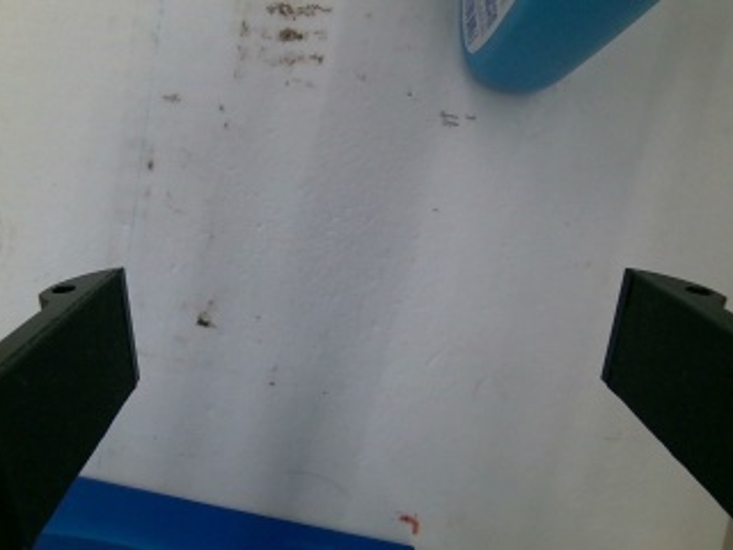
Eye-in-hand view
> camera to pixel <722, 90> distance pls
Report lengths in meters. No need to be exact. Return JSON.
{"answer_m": 0.23}
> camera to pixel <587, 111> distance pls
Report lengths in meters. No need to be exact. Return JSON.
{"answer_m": 0.23}
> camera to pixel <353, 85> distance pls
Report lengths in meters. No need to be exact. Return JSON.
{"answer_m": 0.22}
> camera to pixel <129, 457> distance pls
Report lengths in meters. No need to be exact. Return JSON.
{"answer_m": 0.23}
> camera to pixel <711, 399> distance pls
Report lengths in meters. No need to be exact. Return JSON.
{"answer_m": 0.08}
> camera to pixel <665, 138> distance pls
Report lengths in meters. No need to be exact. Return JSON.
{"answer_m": 0.23}
